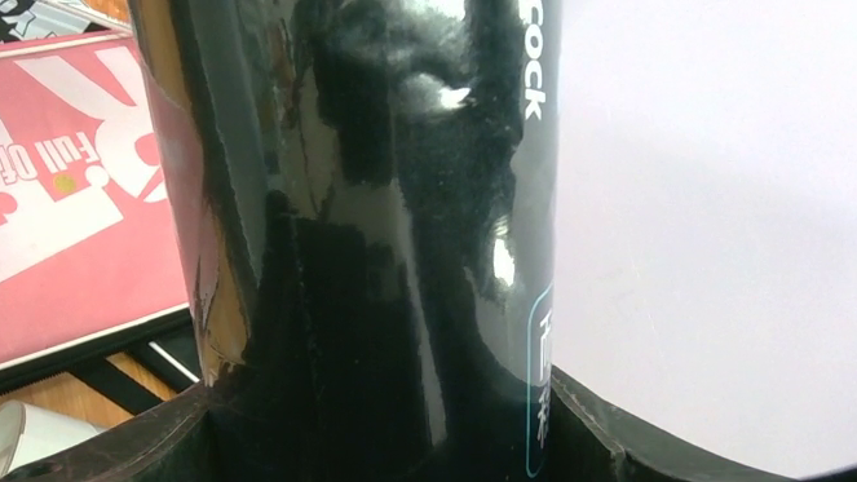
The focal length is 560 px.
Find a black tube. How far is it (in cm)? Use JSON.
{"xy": [357, 114], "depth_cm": 6.6}
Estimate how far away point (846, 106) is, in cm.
46.5
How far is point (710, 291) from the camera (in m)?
0.528
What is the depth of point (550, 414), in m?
0.115
